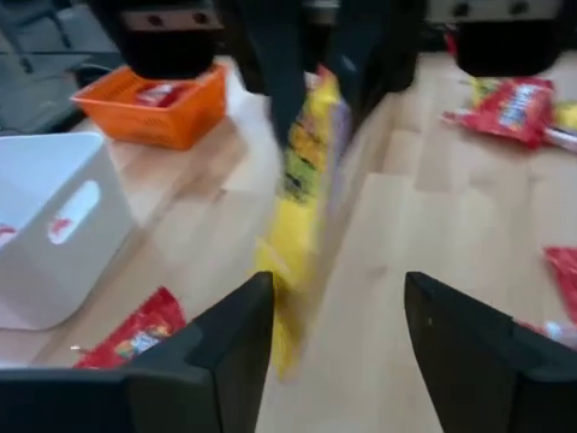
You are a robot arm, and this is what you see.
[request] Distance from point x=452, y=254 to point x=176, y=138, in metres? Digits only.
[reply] 0.302
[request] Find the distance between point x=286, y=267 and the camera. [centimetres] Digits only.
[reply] 10.3
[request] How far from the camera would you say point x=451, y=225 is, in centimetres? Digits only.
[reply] 28.8
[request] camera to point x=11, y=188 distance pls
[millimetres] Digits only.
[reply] 370
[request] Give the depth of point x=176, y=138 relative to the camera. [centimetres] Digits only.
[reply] 42.2
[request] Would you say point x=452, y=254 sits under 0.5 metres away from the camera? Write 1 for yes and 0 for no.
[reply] 1
